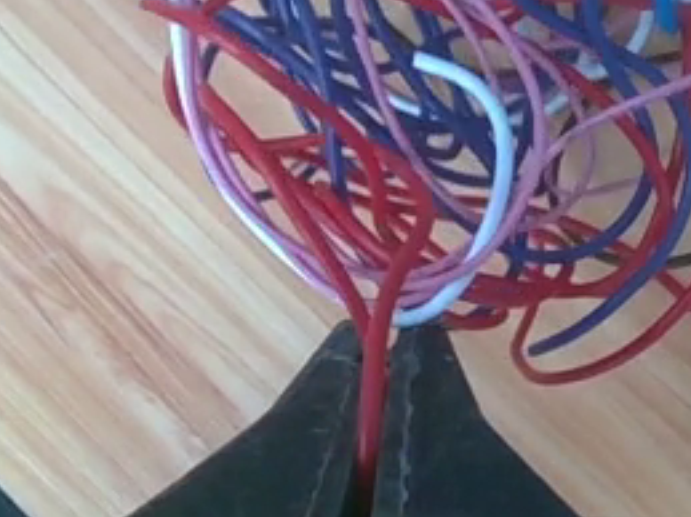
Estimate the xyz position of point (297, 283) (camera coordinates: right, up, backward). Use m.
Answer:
(-0.009, -0.005, -0.230)

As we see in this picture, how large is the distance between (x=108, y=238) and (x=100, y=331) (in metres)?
0.023

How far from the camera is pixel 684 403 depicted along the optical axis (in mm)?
207

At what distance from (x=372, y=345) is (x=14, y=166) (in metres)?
0.138

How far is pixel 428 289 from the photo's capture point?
0.140m

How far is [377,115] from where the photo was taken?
142 millimetres

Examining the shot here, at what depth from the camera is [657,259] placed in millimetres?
163

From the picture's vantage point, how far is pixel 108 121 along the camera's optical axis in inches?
9.16

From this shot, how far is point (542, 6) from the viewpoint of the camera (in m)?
0.150

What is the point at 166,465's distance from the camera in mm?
263

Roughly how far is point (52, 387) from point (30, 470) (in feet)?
0.087

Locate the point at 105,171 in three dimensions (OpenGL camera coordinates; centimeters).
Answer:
(-4.8, 1.8, -23.7)

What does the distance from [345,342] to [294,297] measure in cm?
9.8

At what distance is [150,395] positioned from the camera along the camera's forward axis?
257 mm

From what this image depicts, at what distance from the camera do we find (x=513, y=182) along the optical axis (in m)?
0.140

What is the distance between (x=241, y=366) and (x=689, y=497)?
3.72 inches

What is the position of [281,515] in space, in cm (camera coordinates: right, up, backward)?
(-0.4, -1.9, -8.6)
